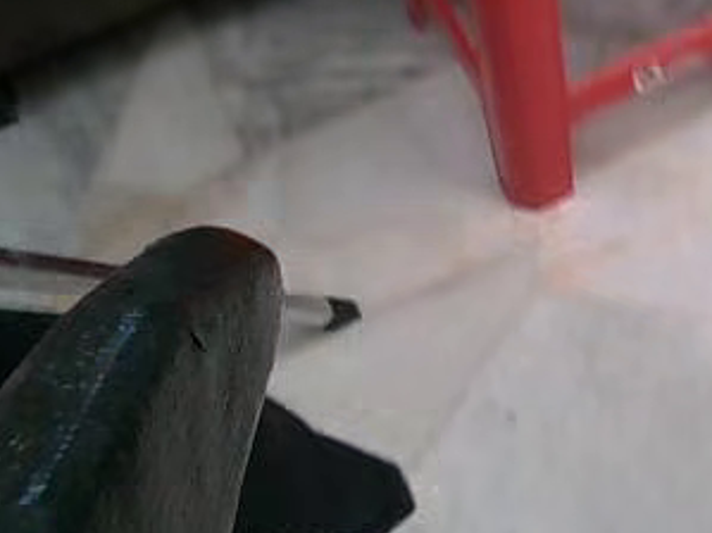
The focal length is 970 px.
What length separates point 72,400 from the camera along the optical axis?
6.9 centimetres

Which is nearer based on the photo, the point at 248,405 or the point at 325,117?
the point at 248,405

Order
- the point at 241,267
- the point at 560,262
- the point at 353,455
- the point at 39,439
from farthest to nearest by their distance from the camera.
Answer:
the point at 560,262, the point at 353,455, the point at 241,267, the point at 39,439

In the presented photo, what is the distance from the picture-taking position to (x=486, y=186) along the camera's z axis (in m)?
0.93

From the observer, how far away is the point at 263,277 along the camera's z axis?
0.10m

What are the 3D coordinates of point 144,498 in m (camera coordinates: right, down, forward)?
(-0.014, 0.016, 0.071)

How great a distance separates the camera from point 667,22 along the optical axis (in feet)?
3.16

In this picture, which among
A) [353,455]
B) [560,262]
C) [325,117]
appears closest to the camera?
[353,455]

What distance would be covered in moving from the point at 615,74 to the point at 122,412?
79.3 centimetres

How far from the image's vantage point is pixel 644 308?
0.83 m

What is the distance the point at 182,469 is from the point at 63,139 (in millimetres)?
1104

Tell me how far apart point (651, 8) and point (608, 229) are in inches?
10.75

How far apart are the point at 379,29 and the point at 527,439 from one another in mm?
501

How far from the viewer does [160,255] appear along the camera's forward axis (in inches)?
3.60

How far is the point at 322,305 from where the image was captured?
87.8 centimetres

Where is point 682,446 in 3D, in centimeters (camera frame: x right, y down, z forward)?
(26.4, 14.7, 76.2)

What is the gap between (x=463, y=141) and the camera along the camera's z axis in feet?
3.17

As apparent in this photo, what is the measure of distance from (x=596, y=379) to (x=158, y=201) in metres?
0.49

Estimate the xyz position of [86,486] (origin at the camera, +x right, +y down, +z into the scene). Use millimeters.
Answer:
(-16, 14, 64)

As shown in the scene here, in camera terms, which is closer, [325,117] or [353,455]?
[353,455]

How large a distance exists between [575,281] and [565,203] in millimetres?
84

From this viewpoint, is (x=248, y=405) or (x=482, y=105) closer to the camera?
(x=248, y=405)

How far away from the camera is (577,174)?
91.0cm
